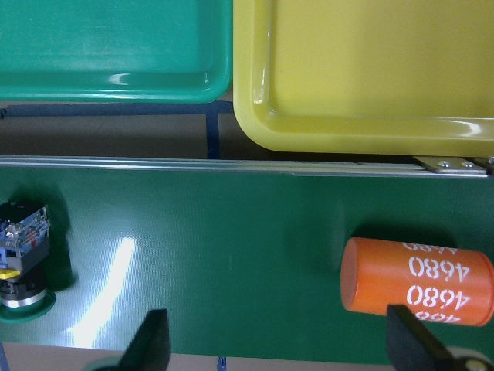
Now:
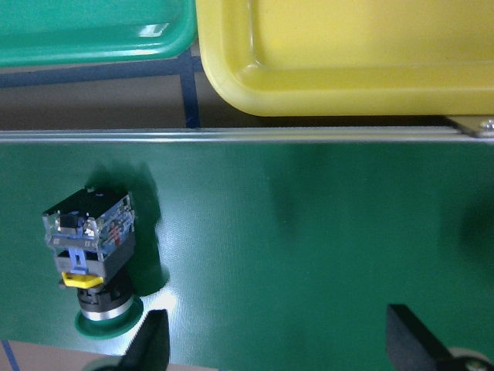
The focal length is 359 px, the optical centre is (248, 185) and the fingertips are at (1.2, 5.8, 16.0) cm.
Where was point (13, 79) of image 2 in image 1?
[50, 109]
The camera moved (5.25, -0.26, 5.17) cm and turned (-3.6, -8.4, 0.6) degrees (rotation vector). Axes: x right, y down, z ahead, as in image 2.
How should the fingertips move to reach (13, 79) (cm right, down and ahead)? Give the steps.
Match in image 1: (50, 109)
Lens distortion: small
Corrected for the turn = (50, 109) rotated by (3.6, 8.4, -0.6) degrees = (111, 93)
Shift in x = 111 - 13 = 98 px
Pixels from centre = 111 - 248 = -137 px
Depth = (focal length × move right - pixels from centre × move ahead) / shift = (359 × 5.25 - (-137) × 5.17) / 98 = (1884.75 - (-708.29)) / 98 = 2593.04 / 98 = 26.5 cm
Right of the camera ≈ -17.5 cm
Down from the camera ≈ -7.9 cm
Offset = (right, down, depth) - fingertips = (-17.5, -7.9, 26.5) - (1.2, 5.8, 16.0) = (-18.7, -13.7, 10.5) cm
Between the fingers? no
